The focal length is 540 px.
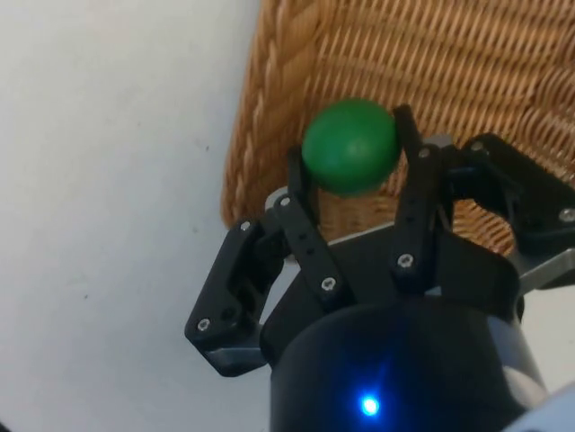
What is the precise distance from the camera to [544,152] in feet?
1.00

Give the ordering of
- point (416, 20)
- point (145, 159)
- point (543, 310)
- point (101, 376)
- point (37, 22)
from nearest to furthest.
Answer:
1. point (416, 20)
2. point (37, 22)
3. point (145, 159)
4. point (543, 310)
5. point (101, 376)

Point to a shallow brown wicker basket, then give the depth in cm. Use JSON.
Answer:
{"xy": [430, 53], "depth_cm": 29.6}

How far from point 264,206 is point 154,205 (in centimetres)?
9.5

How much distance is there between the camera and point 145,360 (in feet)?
1.55

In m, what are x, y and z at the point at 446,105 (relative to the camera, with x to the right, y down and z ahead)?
(0.090, -0.068, 0.314)

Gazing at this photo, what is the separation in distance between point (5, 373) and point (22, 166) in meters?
0.22

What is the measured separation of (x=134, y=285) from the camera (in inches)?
16.66

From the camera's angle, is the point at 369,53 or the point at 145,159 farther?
the point at 145,159

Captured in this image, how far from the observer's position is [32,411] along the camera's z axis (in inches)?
20.45

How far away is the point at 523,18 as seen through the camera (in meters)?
0.28

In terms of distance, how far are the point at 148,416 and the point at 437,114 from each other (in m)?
0.39

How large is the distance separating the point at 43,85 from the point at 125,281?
0.16 metres

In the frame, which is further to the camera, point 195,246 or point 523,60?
point 195,246

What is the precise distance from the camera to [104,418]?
0.52m

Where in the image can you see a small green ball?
(351,148)

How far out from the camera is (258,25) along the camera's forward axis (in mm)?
243

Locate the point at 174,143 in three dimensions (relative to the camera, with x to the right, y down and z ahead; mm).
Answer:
(-73, -52, 349)

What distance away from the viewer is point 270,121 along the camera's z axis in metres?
0.29
